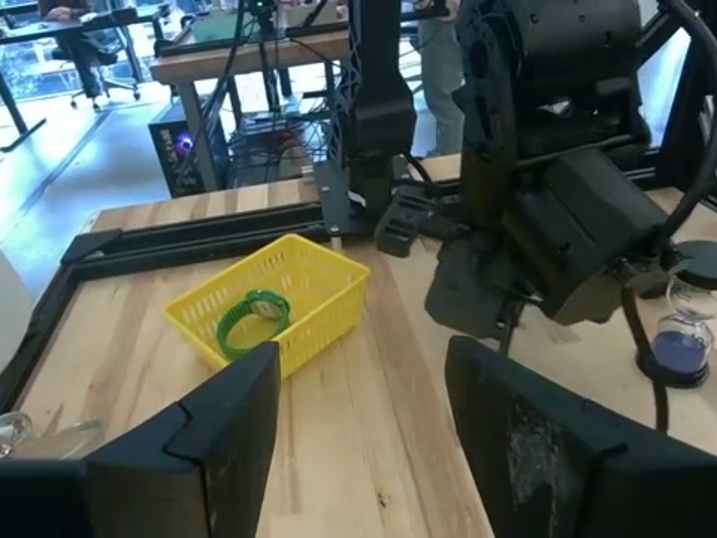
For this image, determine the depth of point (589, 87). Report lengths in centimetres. 24.6
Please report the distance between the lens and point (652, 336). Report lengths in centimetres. 41.0
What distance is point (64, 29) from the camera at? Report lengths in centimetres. 331.4
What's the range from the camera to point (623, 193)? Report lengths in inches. 8.9
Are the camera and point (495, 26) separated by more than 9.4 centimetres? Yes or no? Yes.
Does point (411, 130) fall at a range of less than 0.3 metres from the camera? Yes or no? No.
